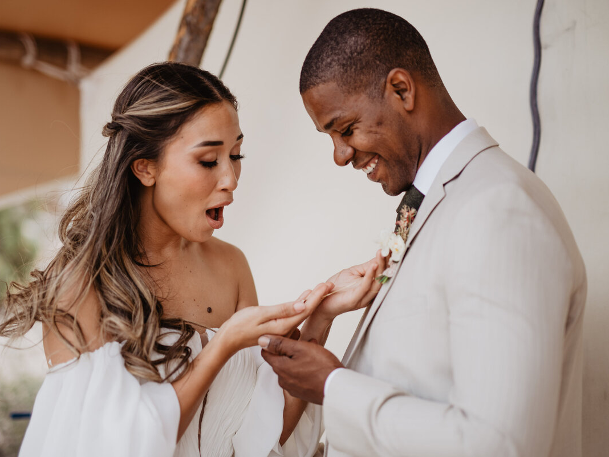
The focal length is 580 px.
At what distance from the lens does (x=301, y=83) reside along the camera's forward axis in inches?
71.7

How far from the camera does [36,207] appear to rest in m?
2.21

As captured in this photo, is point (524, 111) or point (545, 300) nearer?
point (545, 300)

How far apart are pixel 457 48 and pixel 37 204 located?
7.06ft

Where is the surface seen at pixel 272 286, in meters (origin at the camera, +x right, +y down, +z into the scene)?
(-0.22, 0.40, 3.98)

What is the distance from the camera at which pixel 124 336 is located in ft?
6.10

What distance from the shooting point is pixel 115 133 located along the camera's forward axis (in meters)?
2.10

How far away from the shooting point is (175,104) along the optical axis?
6.62ft

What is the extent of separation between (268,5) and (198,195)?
2660 mm

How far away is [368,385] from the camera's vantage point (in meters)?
1.44

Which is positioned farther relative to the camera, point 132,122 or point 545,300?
point 132,122

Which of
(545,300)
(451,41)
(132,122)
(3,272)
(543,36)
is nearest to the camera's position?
(545,300)

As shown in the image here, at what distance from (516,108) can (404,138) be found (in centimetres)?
118

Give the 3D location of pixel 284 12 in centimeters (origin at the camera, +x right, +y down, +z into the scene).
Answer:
(-14, -152, 408)

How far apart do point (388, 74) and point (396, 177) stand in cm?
31

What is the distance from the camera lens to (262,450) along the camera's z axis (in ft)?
6.73

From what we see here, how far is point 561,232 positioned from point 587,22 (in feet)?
4.74

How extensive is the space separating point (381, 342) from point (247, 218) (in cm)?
276

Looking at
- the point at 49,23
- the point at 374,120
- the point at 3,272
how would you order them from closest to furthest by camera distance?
the point at 374,120, the point at 49,23, the point at 3,272

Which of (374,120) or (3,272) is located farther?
(3,272)

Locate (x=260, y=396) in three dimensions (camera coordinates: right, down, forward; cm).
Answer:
(-16, 62, 213)

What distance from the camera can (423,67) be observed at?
1.74 metres

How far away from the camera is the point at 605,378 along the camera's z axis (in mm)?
2198
